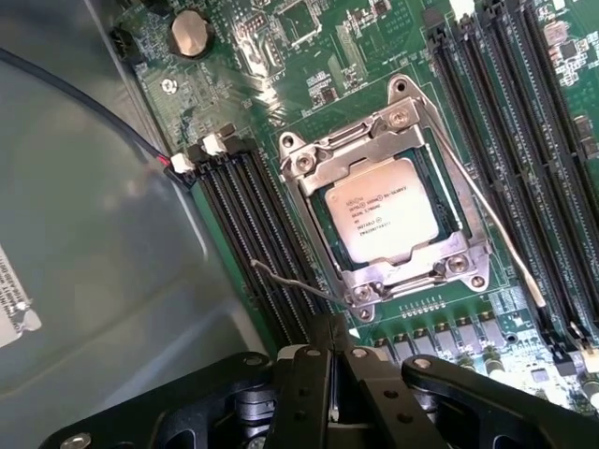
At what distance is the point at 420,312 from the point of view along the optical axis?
181 mm

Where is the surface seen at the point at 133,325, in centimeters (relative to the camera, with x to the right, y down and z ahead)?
(-6.5, 3.8, 14.4)

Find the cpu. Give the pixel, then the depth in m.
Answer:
(384,209), 0.166 m

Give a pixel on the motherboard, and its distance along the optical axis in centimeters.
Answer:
[309,56], 16.7 centimeters

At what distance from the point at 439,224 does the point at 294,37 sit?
10.7 centimetres

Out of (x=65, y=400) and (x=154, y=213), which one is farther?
(x=154, y=213)

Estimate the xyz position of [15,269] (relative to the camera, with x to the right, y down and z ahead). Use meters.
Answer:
(-0.087, 0.013, 0.112)

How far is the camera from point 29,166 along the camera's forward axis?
0.128 m

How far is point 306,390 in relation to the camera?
8.7cm

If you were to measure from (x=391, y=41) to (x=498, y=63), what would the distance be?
0.043 m

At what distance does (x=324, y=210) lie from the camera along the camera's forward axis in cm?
18.0

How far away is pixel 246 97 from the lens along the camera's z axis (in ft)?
0.593

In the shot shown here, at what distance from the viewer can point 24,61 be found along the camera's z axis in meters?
0.138

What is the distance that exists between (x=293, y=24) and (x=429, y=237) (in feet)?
0.374

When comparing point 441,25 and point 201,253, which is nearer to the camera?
point 441,25

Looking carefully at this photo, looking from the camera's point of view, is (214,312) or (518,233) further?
(214,312)

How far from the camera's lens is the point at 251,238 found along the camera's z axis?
0.637ft

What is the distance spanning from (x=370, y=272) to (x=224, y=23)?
13.8cm

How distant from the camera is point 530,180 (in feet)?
0.494
